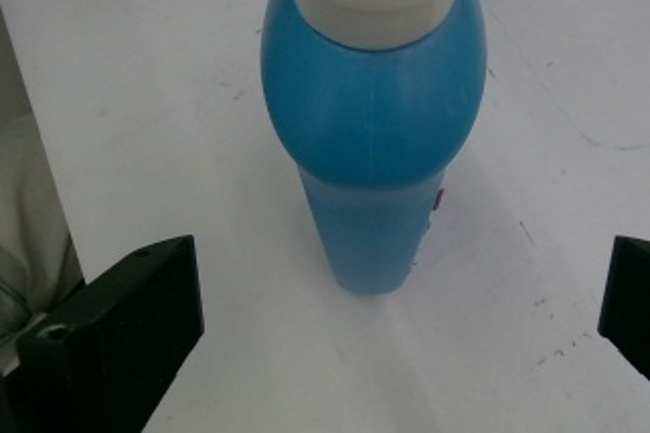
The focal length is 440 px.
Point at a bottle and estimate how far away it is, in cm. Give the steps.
Location: (373, 138)
Endpoints: (280, 140), (464, 140)
Apparent size = 464 - 280 = 184 px
True size ≈ 4.1 cm
Depth = focal length * true size / apparent size = 440 * 4.1 / 184 = 9.8 cm
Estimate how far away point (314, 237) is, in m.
0.254
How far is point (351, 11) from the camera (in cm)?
7.2
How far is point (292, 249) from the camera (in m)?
0.252
